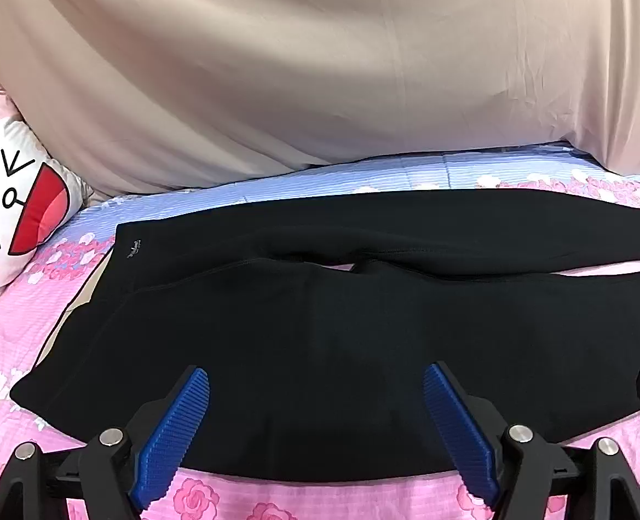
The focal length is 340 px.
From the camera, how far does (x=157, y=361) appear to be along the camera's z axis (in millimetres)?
255

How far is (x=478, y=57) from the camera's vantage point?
330mm

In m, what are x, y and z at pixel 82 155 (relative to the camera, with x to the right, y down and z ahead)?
(-0.432, -0.198, 0.487)

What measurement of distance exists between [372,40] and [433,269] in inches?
10.47

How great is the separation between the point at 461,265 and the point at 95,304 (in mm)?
389

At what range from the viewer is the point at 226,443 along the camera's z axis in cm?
19.8

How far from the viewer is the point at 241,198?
1.636ft

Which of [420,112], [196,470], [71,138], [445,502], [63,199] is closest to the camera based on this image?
[445,502]

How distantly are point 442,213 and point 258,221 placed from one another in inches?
8.56

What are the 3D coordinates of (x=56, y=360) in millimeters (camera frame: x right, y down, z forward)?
(-270, 99, 256)

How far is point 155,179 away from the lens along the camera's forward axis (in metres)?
0.54

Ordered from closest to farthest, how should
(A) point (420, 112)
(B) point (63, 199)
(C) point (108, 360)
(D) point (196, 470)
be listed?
1. (D) point (196, 470)
2. (C) point (108, 360)
3. (A) point (420, 112)
4. (B) point (63, 199)

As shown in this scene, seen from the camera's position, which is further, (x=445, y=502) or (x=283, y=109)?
(x=283, y=109)

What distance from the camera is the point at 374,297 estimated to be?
0.915 feet

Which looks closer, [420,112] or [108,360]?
[108,360]

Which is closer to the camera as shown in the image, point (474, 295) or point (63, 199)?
point (474, 295)

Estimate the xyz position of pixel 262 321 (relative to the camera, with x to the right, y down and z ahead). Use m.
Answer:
(-0.047, 0.051, 0.273)

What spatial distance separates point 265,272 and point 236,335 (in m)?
0.07

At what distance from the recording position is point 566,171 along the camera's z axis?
44.0 cm

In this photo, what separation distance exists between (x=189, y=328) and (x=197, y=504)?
0.502 feet

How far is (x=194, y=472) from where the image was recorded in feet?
0.61

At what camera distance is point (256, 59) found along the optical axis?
34.3 cm

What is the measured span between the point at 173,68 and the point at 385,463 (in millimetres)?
478
